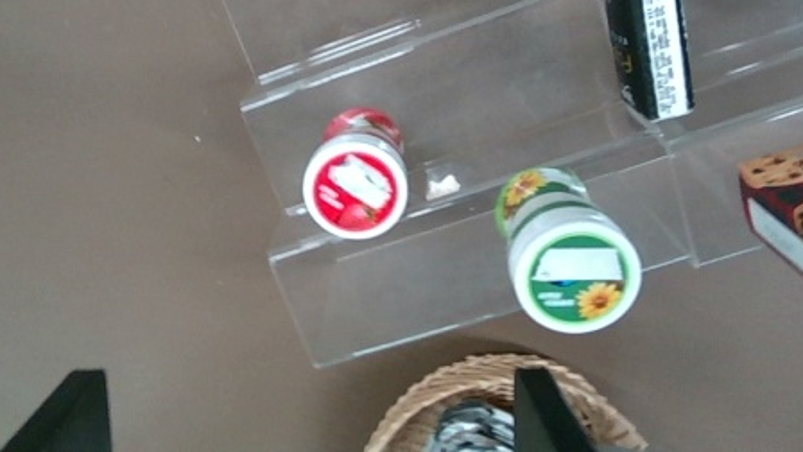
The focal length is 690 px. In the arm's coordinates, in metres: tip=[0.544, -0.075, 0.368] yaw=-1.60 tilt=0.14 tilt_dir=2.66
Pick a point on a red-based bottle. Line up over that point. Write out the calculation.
Red-based bottle: pixel (357, 185)
Going straight down, the gripper lands at: (366, 134)
Error right in the image ~ -0.004 m
Error up in the image ~ -0.025 m
Image right, in the arm's axes = (cos(yaw), sin(yaw)) = (cos(-1.60), sin(-1.60)) = (-0.029, -1.000)
Image up, in the arm's axes = (-sin(yaw), cos(yaw)) = (1.000, -0.029)
Move = error right * image right + error up * image up = -0.004 * (-0.029, -1.000) + (-0.025) * (1.000, -0.029) = (-0.025, 0.005) m
Target = tip + move = (0.544, -0.075) + (-0.025, 0.005) = (0.519, -0.070) m
Length of the move = sqrt((-0.025)**2 + 0.005**2) = 0.025 m
Lined up before the move (within 0.02 m)? 0.025 >= 0.02, so no
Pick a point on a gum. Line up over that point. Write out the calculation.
Gum: pixel (572, 262)
Going straight down, the gripper lands at: (366, 134)
Error right in the image ~ 0.093 m
Error up in the image ~ -0.039 m
Image right, in the arm's axes = (cos(yaw), sin(yaw)) = (cos(-1.60), sin(-1.60)) = (-0.029, -1.000)
Image up, in the arm's axes = (-sin(yaw), cos(yaw)) = (1.000, -0.029)
Move = error right * image right + error up * image up = 0.093 * (-0.029, -1.000) + (-0.039) * (1.000, -0.029) = (-0.042, -0.092) m
Target = tip + move = (0.544, -0.075) + (-0.042, -0.092) = (0.502, -0.167) m
Length of the move = sqrt((-0.042)**2 + (-0.092)**2) = 0.101 m
Lined up before the move (within 0.02 m)? 0.101 >= 0.02, so no
